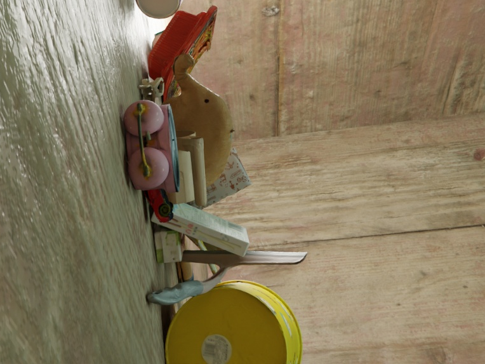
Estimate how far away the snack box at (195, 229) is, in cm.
93.1
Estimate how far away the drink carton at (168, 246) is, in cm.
96.4
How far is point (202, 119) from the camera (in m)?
0.929
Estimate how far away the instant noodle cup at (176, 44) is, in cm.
111.0
